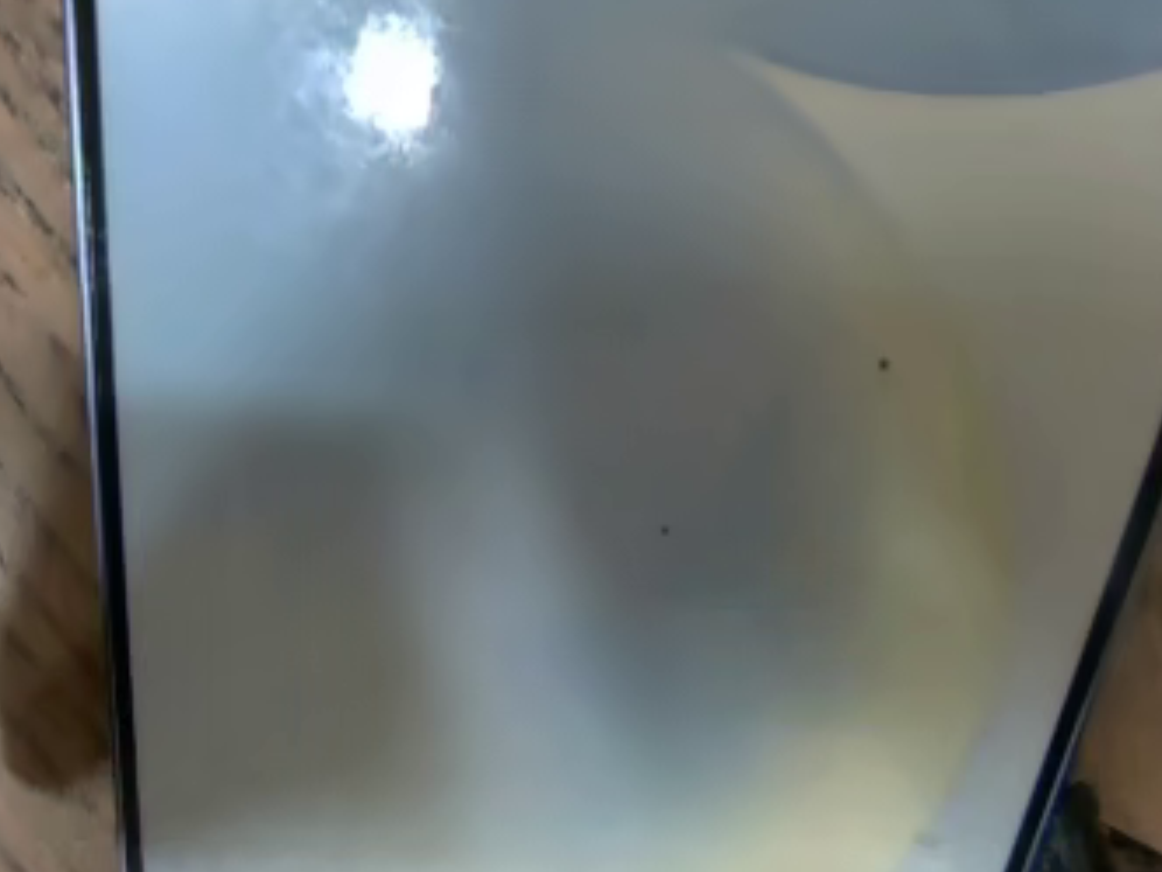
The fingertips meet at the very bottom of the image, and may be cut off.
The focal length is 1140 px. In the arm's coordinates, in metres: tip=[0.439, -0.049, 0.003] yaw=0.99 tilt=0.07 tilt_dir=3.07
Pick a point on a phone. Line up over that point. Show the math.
Phone: pixel (680, 173)
Spot straight below the gripper: (478, 807)
Offset right in the picture ≈ 0.014 m
Offset up in the picture ≈ 0.056 m
Picture right, in the arm's axes = (cos(yaw), sin(yaw)) = (cos(0.99), sin(0.99)) = (0.549, 0.836)
Picture up, in the arm's axes = (-sin(yaw), cos(yaw)) = (-0.836, 0.549)
Move = offset right × picture right + offset up × picture up = 0.014 × (0.549, 0.836) + 0.056 × (-0.836, 0.549) = (-0.039, 0.042) m
New position = tip + move = (0.439, -0.049) + (-0.039, 0.042) = (0.400, -0.007) m
Length of the move = √((-0.039)² + 0.042²) = 0.057 m
Already lined up (within 0.02 m)? 0.057 ≥ 0.02, so no
